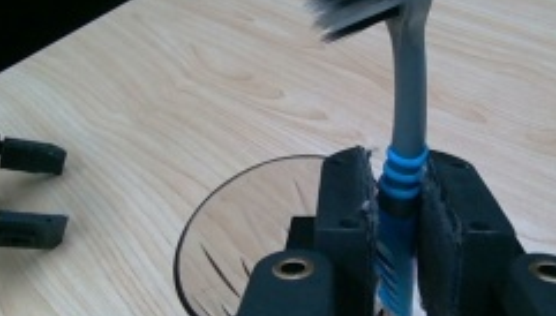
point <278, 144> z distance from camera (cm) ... 36.0
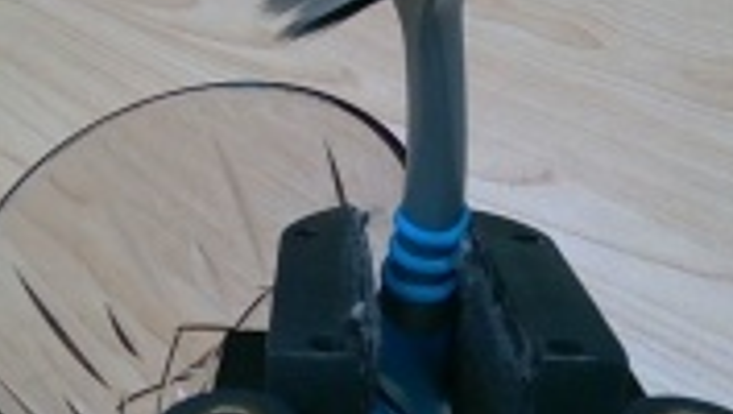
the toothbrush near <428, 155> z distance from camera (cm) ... 8.8
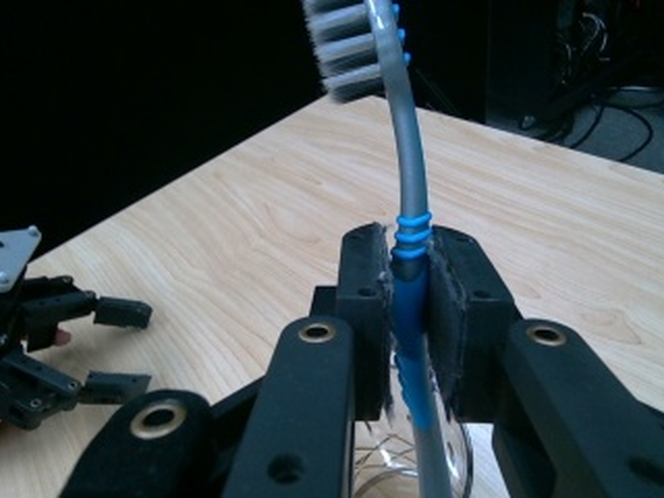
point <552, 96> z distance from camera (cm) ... 148.8
